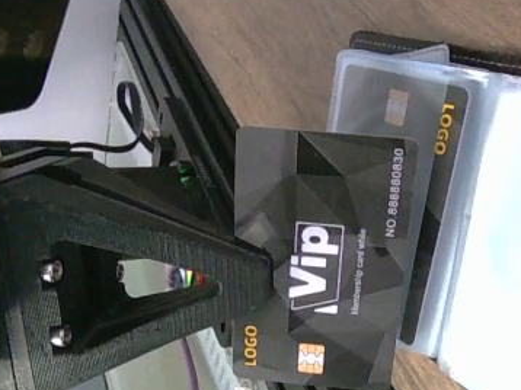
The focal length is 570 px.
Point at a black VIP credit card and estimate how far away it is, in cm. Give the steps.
Position in the image: (323, 200)
Edge pixels: (312, 383), (327, 134)
Span in pixels = sqrt((327 - 312)^2 + (383 - 134)^2) = 249 px
Actual span: about 8.3 cm
Distance from the camera = focal length * actual span / span in pixels = 570 * 8.3 / 249 = 19.0 cm
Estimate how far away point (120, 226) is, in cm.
16.4
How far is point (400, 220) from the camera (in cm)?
17.4
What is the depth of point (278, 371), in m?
0.193
